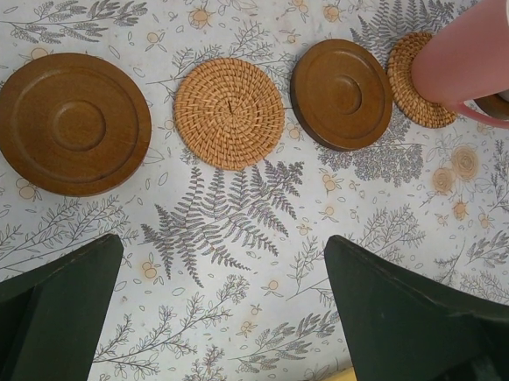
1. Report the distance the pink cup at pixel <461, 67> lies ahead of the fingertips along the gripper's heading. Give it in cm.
20.0
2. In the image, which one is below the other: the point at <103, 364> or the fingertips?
The point at <103, 364>
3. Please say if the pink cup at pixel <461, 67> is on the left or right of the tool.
right
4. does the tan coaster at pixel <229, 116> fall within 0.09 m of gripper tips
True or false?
False
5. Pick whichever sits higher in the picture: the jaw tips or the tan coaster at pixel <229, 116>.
The tan coaster at pixel <229, 116>
